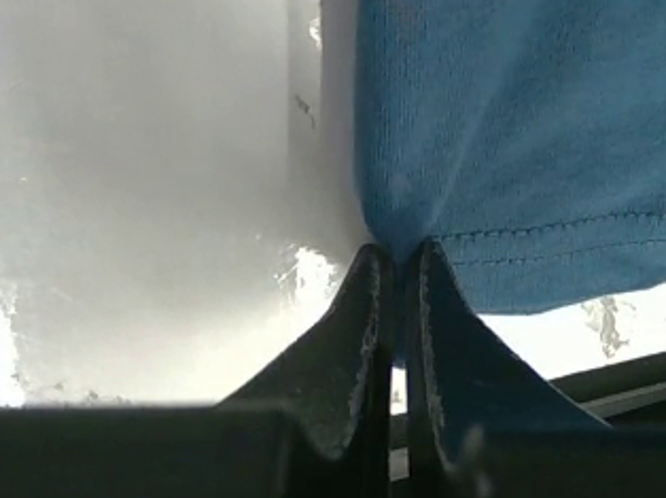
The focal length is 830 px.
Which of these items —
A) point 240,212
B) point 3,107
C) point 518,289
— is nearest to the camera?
point 3,107

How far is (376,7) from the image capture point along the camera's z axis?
0.119 meters

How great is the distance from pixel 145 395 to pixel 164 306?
2.2cm

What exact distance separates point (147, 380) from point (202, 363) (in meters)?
0.010

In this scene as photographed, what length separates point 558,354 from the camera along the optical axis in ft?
0.624

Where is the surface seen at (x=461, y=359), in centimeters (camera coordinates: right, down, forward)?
(1.5, 1.2, 9.5)

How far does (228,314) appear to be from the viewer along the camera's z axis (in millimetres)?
153

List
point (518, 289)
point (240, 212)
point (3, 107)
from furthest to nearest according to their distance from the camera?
point (518, 289) → point (240, 212) → point (3, 107)

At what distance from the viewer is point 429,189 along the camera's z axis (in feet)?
0.463

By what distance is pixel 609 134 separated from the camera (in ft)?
0.483

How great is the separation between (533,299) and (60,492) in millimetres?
143

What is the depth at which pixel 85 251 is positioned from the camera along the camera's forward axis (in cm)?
13.5

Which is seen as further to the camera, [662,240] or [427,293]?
[662,240]

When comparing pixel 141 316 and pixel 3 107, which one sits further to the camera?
pixel 141 316

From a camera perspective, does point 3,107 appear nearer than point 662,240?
Yes

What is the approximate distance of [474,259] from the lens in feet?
0.517

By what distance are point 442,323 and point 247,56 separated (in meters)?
0.048

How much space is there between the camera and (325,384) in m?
0.089

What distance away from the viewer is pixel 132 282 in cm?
14.2

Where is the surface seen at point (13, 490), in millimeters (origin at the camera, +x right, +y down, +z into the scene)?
(-12, 9, 35)

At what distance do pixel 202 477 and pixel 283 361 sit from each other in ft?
0.206

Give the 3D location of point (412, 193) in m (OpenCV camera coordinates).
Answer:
(0.014, -0.009, 0.141)

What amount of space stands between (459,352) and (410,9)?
53mm
